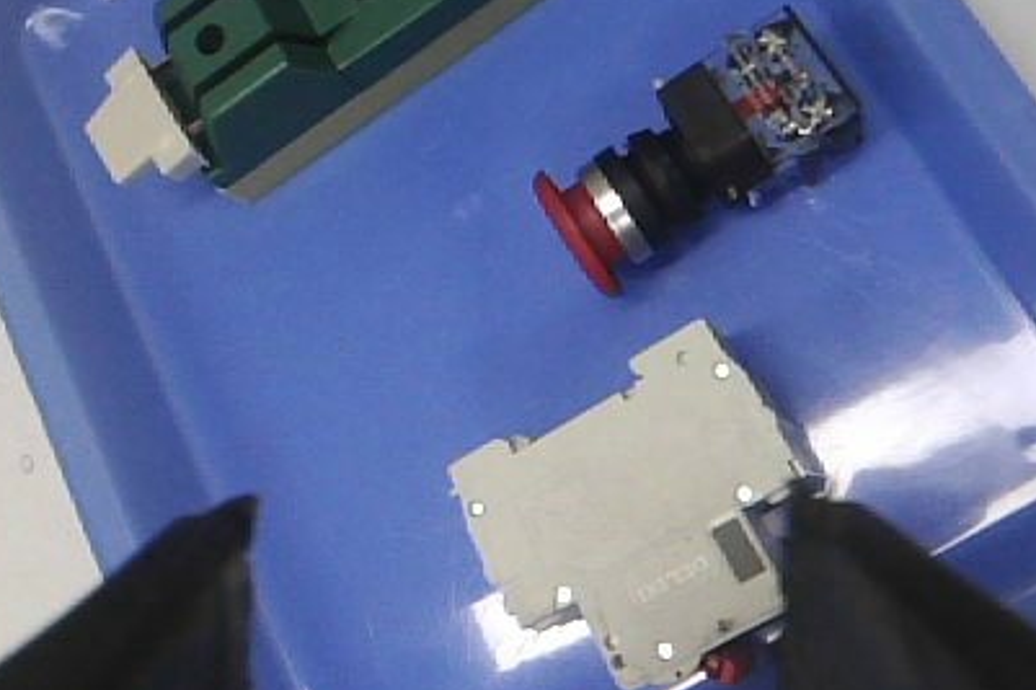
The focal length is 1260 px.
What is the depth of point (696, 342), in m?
0.292
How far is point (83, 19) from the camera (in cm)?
41.1
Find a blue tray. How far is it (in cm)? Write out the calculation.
Position in the image: (972, 339)
Endpoints: (65, 469), (969, 17)
Size in pixels = √((969 − 65)² + (469 − 17)²) = 1011 px
Real size ≈ 26.1 cm
Distance from the camera = focal length × real size / size in pixels = 1260 × 26.1 / 1011 = 32.5 cm
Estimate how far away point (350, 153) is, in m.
0.371
